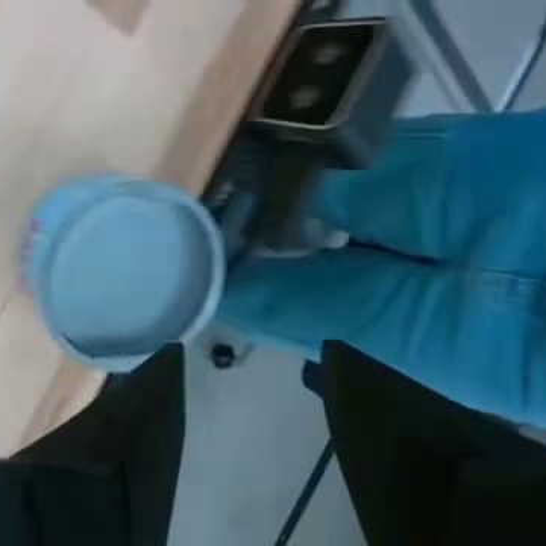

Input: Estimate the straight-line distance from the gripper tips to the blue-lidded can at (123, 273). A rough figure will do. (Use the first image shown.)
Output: About 3 inches from the blue-lidded can at (123, 273).
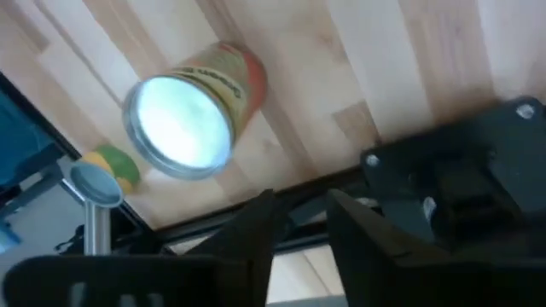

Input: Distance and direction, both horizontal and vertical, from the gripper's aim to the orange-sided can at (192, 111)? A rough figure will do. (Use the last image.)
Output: Adjust 2 inches left and 1 inch up.
